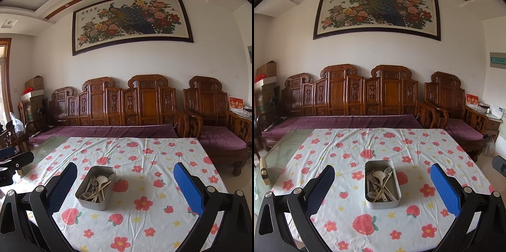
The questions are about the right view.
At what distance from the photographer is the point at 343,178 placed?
46.7 cm

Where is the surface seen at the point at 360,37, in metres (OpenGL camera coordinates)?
(-0.261, 1.183, -1.243)

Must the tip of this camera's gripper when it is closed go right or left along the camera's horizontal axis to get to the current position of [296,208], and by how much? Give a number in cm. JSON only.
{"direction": "left", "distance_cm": 5.5}

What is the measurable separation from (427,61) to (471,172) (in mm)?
1459

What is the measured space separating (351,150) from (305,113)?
1278 millimetres

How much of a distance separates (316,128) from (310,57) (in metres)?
1.086

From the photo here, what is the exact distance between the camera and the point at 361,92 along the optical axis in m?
1.459

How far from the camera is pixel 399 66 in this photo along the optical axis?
1.380 meters

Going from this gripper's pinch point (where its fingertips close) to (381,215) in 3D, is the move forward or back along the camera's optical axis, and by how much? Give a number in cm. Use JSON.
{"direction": "forward", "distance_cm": 19.0}

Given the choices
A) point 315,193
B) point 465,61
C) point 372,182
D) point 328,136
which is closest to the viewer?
point 315,193

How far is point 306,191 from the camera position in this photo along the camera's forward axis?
66 millimetres

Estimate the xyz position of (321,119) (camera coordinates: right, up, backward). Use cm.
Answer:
(-72.2, 8.4, -134.6)

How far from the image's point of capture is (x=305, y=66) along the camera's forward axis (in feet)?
4.424

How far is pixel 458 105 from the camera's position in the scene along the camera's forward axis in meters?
1.489

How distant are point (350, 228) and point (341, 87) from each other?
1.491 m

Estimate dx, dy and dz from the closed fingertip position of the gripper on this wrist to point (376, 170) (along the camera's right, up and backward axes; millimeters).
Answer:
(-18, -152, -362)

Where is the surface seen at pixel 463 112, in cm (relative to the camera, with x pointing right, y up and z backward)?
(126.1, 22.0, -146.8)

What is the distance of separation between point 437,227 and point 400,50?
1.718 metres

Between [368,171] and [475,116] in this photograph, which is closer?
[368,171]

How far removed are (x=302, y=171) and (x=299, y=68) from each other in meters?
1.639

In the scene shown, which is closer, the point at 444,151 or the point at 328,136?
the point at 444,151

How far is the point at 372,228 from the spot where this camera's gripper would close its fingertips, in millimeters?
313

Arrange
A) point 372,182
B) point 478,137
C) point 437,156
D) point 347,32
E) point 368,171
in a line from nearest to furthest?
1. point 372,182
2. point 368,171
3. point 437,156
4. point 478,137
5. point 347,32

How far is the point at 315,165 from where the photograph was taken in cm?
51.9

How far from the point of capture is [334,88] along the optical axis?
143.8 cm

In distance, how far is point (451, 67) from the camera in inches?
54.22

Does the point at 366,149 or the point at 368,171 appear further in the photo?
the point at 366,149
